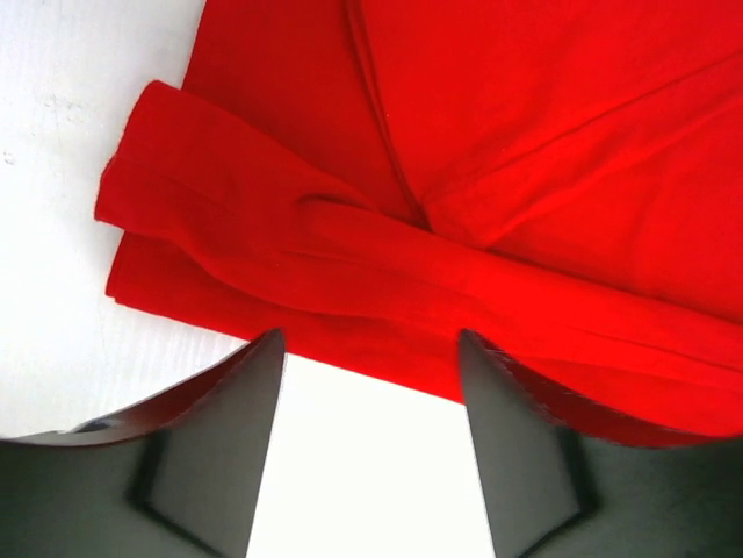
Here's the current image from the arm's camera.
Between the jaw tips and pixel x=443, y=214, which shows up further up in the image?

pixel x=443, y=214

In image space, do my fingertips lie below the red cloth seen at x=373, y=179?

yes

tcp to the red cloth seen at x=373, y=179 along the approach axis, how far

about 6.5 centimeters

